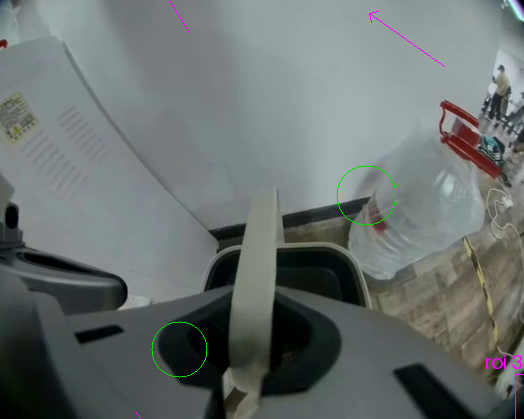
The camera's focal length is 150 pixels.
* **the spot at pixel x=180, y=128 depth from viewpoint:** 25.4 centimeters
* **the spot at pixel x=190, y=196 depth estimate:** 41.6 centimeters
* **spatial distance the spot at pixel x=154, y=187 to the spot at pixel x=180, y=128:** 17.1 centimeters
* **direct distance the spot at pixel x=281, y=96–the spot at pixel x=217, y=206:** 36.4 centimeters
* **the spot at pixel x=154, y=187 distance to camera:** 32.2 centimeters
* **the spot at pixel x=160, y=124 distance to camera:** 23.4 centimeters
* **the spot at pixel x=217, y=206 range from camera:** 47.2 centimeters
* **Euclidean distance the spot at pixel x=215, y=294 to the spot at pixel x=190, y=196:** 39.0 centimeters
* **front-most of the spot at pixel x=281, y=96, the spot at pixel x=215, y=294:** the spot at pixel x=215, y=294
